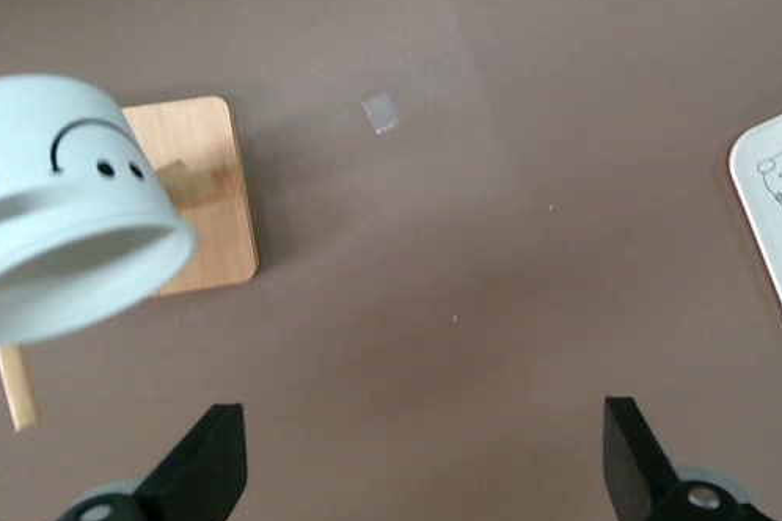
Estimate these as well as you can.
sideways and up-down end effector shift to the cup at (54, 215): left by 18 centimetres, up by 4 centimetres
